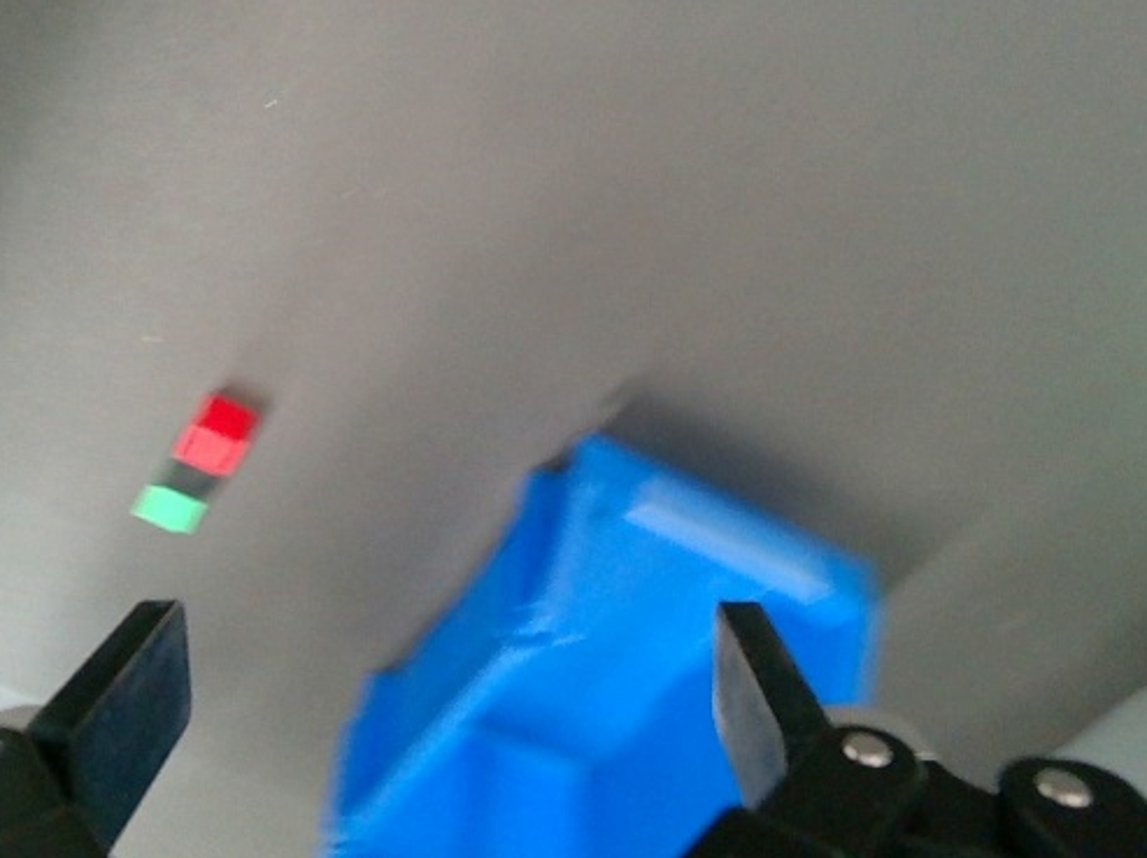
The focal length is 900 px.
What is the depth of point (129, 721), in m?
0.129
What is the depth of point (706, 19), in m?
0.432
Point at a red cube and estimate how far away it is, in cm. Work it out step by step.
Pixel: (215, 442)
Opposite edges: (189, 421), (247, 450)
Size in pixels = √((247 - 189)² + (450 - 421)²) = 65 px
Actual size ≈ 3.9 cm
Depth = focal length · actual size / size in pixels = 900 · 3.9 / 65 = 54.0 cm
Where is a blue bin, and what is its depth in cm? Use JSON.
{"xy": [587, 684], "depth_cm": 66.2}
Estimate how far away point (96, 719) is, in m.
0.119
